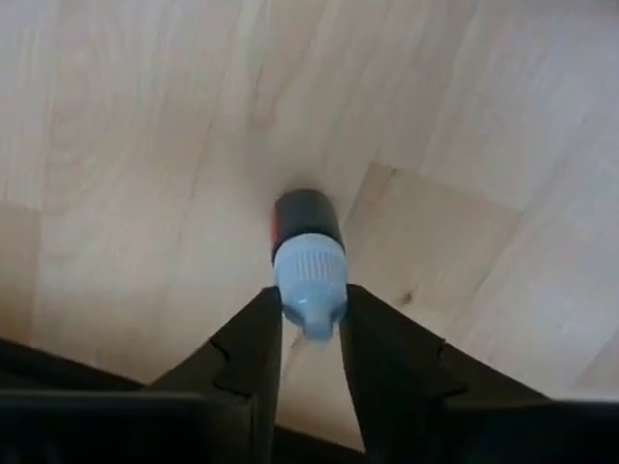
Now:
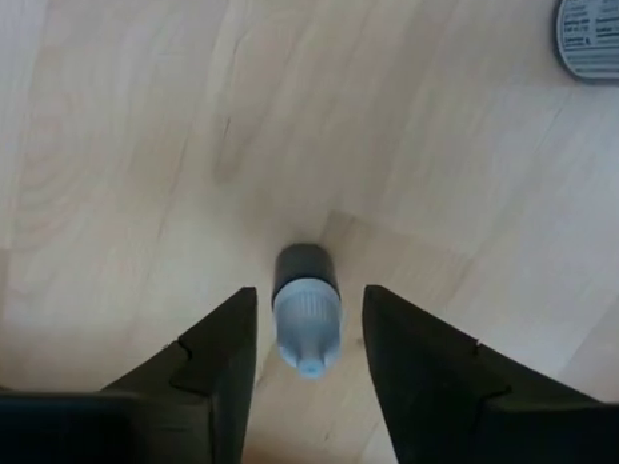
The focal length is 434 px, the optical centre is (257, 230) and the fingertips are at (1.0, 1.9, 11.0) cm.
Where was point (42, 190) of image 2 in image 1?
[70, 150]
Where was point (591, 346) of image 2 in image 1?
out of view
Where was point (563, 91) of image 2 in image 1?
out of view
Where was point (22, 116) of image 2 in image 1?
[46, 70]
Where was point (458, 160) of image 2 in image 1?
[511, 105]
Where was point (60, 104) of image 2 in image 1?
[85, 54]
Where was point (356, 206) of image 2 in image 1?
[398, 158]
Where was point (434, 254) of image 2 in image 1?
[481, 207]
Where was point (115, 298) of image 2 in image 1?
[147, 259]
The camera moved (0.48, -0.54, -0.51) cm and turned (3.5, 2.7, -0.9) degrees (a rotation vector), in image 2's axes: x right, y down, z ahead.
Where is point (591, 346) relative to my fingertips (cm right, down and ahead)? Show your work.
In image 1: out of view, so can't triangulate
Estimated depth ≈ 14.0 cm
Right of the camera ≈ 11.0 cm
Down from the camera ≈ 3.8 cm
Offset = (right, down, depth) - fingertips = (11.0, 3.8, 14.0) - (1.0, 1.9, 11.0) = (10.0, 1.9, 3.0) cm
Would closing now pinch that exact spot? no
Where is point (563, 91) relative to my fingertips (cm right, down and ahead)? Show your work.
In image 1: out of view, so can't triangulate
Estimated depth ≈ 11.5 cm
Right of the camera = (x - centre x) × depth / focal length = (563 - 257) × 11.5 / 434 = 8.1 cm
Down from the camera = (y - centre y) × depth / focal length = (91 - 230) × 11.5 / 434 = -3.7 cm
Offset = (right, down, depth) - fingertips = (8.1, -3.7, 11.5) - (1.0, 1.9, 11.0) = (7.1, -5.6, 0.5) cm
Would closing now pinch that exact spot? no
